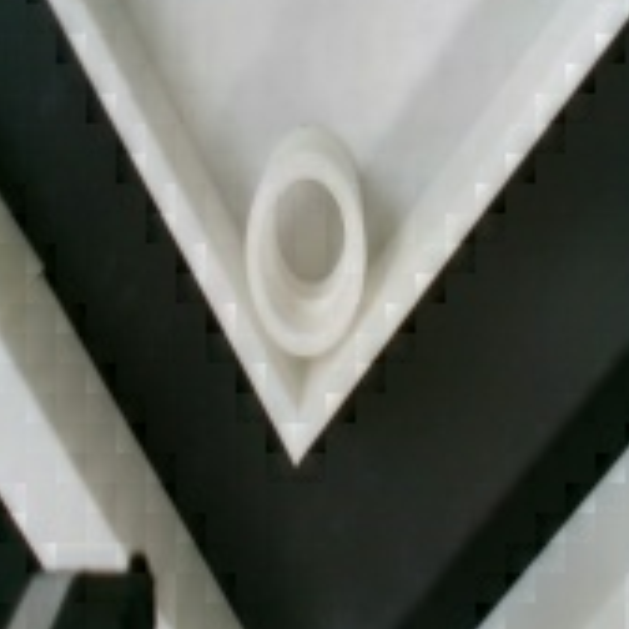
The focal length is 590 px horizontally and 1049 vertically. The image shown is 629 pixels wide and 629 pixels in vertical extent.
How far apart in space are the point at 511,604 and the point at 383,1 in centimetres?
12.0

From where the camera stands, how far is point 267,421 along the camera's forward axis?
19.8 centimetres

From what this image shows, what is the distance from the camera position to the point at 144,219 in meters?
0.189

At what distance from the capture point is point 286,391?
16.4 cm

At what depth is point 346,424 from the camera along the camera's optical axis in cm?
19.7

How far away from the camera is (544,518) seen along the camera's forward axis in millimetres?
201

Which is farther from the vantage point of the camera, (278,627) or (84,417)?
(278,627)

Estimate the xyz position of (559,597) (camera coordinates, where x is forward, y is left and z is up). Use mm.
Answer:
(186, -79, -51)

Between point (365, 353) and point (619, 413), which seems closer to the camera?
point (365, 353)

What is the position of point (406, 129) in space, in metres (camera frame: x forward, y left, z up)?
(0.177, -0.028, 0.032)

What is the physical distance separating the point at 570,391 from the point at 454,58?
0.246 feet

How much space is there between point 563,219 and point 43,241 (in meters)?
0.163

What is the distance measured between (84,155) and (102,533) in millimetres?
64

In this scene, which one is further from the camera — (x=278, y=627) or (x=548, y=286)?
(x=278, y=627)

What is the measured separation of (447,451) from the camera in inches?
7.76

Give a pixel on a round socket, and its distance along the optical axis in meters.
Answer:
[305,230], 0.184 meters

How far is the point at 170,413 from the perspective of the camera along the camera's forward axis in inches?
7.85

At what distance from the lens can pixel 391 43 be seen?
173mm
